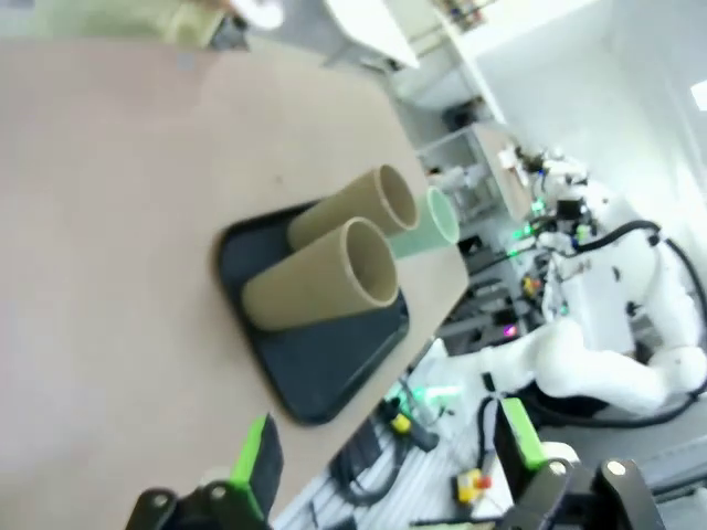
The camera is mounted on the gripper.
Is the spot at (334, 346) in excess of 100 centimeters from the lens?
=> no
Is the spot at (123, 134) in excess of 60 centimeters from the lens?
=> no
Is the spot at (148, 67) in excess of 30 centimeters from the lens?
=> yes
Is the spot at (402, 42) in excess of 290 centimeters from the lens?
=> no
